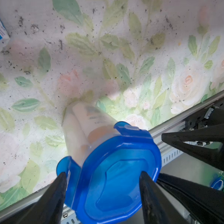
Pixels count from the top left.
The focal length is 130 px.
find the forward offset of the lid at 115,174 from the fingertips along the gripper's pointing direction
Use a full sentence. Along the gripper's pointing direction, the lid at 115,174 lies ahead of the fingertips by 10 mm.
